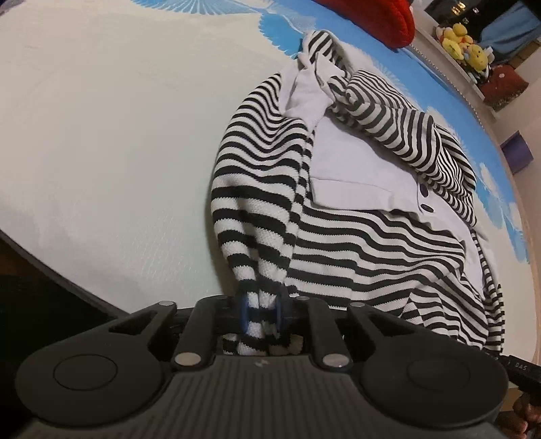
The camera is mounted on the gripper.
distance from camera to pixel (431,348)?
It's about 56 mm away.
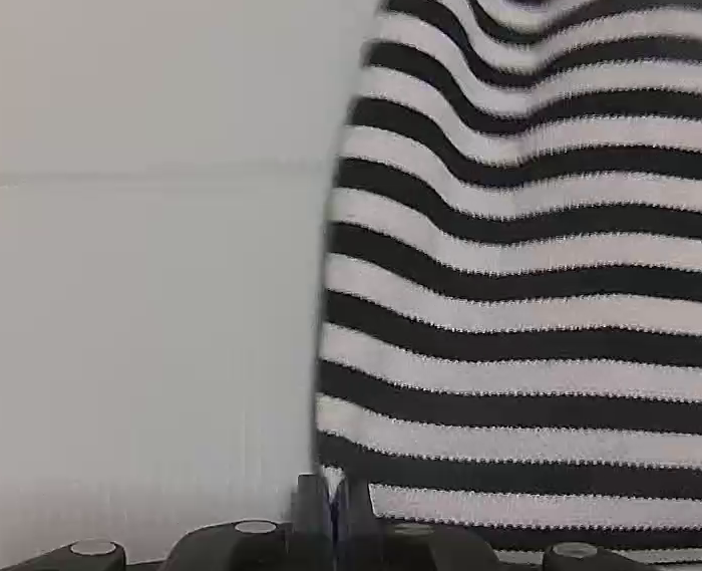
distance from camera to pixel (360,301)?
It's about 190 mm away.
